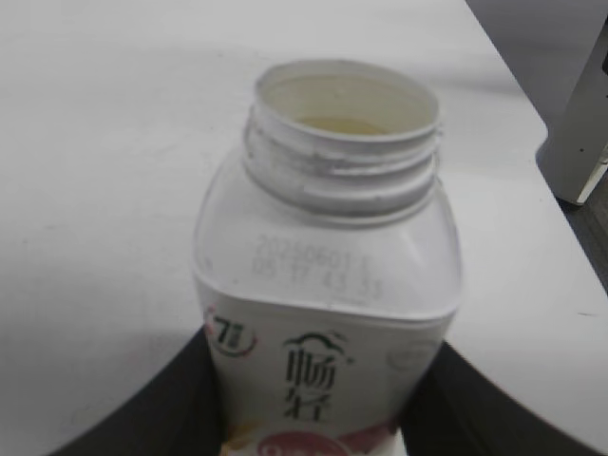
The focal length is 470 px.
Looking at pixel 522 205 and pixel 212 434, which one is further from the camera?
pixel 522 205

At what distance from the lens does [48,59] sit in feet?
1.18

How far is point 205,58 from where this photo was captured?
382 mm

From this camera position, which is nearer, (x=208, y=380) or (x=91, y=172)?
(x=208, y=380)

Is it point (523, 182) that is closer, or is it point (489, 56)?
point (523, 182)

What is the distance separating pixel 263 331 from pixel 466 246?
17.3 cm

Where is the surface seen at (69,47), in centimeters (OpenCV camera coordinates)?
(-18.7, -13.1, 37.7)

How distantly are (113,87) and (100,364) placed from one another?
0.23 meters

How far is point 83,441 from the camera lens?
0.07 metres

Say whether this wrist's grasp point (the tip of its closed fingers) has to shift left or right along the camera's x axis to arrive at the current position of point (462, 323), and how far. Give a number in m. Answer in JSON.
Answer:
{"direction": "right", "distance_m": 0.062}

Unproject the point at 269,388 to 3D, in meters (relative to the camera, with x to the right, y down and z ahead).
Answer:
(-0.007, 0.033, 0.089)

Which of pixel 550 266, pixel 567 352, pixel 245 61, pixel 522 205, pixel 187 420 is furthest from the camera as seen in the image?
pixel 245 61

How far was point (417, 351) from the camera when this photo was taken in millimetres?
87

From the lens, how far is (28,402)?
153 millimetres

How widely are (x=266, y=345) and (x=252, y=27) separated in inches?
16.45

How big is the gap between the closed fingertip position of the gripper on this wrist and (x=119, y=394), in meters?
0.08

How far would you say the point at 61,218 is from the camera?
22.2 centimetres

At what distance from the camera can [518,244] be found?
0.768 feet

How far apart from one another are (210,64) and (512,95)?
241mm

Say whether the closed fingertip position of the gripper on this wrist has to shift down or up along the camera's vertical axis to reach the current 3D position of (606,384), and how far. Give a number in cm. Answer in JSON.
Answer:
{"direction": "down", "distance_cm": 2.9}

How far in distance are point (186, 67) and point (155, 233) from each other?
0.19 meters

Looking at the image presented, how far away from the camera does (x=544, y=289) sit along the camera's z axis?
21.2 cm

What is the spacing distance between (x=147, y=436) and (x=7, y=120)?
0.28 m

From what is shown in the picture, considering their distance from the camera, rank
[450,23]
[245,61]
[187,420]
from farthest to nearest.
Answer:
[450,23]
[245,61]
[187,420]

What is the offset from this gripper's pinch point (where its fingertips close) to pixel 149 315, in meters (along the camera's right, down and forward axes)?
(-0.063, 0.005, 0.064)

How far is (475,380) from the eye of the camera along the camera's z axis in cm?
8.6

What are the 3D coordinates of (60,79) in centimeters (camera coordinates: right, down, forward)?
(-17.2, -9.4, 33.4)
